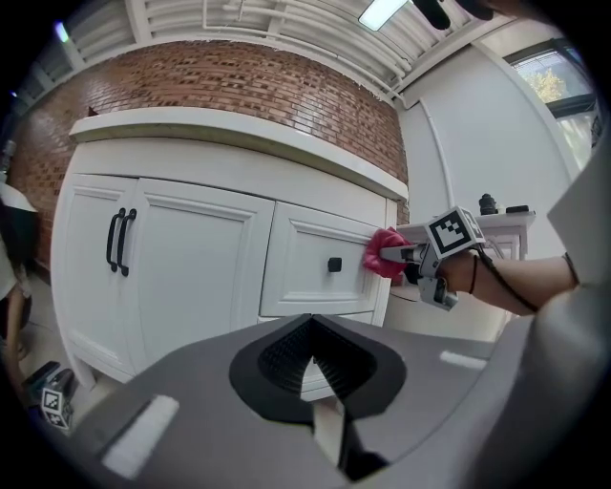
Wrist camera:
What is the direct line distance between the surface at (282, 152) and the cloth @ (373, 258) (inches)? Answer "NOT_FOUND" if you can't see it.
12.0
